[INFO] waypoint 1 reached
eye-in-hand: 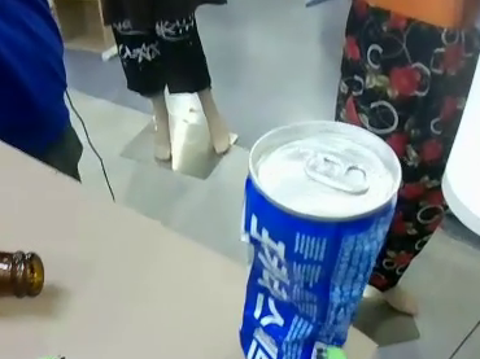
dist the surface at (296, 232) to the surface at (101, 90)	2.3 metres
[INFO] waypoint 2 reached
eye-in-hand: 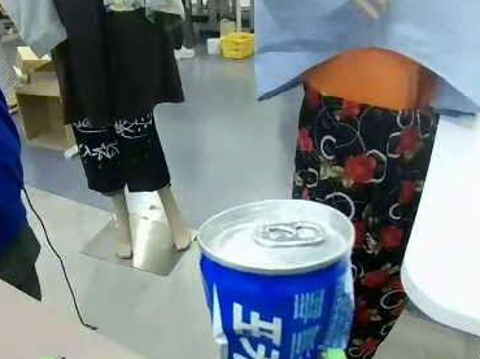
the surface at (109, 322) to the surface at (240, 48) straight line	3.4 metres
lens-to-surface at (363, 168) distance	0.7 metres
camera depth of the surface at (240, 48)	4.3 metres
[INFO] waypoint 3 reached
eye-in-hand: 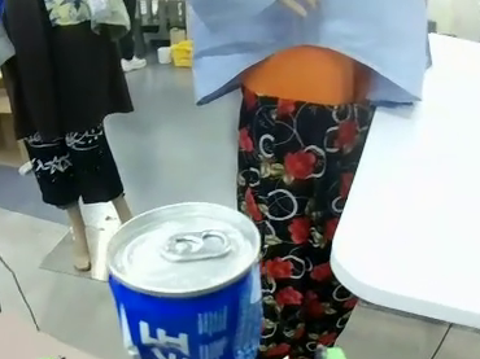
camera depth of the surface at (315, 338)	1.0 metres
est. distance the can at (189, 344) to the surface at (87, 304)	1.6 metres
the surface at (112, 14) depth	1.3 metres
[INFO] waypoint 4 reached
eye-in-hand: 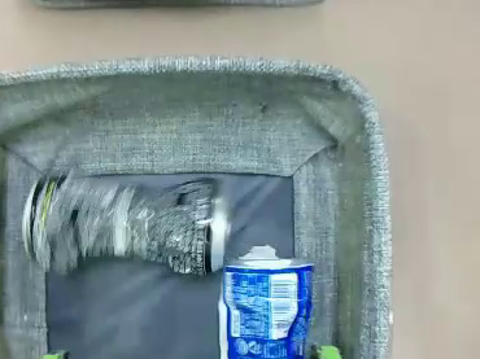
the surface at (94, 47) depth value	0.3 metres
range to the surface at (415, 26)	0.3 metres
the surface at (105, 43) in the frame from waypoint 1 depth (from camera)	2.6 metres
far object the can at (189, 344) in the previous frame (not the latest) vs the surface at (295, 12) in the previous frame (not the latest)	the surface at (295, 12) in the previous frame (not the latest)
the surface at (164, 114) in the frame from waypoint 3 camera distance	3.2 metres
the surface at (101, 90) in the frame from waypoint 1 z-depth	2.3 metres
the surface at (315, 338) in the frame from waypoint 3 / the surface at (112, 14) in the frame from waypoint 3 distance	1.1 metres
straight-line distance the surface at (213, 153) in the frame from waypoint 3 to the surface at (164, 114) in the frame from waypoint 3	0.8 metres
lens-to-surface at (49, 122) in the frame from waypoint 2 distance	2.6 metres
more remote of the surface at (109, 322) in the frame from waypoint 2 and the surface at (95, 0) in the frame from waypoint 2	the surface at (109, 322) in the frame from waypoint 2
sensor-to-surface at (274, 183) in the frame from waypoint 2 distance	2.2 metres
